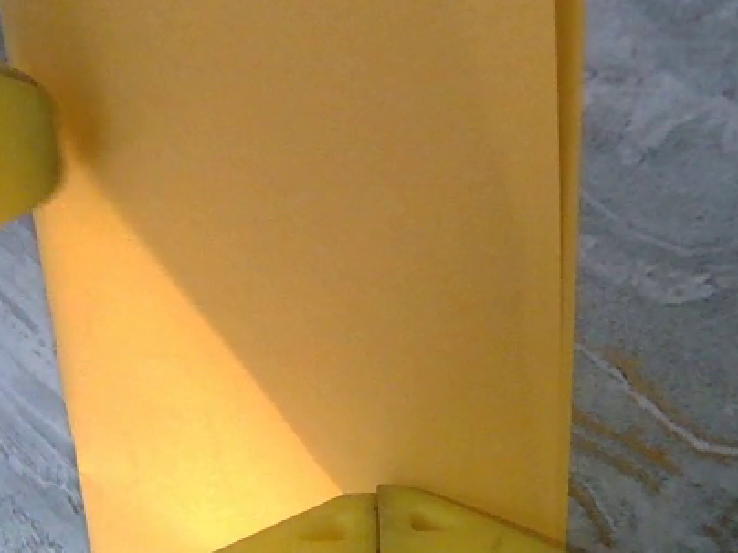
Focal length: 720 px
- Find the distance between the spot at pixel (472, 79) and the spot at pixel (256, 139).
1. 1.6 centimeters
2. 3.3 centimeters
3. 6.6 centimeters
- 2
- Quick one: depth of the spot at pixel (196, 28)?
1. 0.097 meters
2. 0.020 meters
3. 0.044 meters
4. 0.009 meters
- 1
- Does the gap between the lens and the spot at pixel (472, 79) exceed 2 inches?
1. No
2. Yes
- 2
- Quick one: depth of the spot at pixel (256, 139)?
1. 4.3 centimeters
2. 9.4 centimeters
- 2
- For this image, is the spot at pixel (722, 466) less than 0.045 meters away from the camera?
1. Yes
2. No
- 2
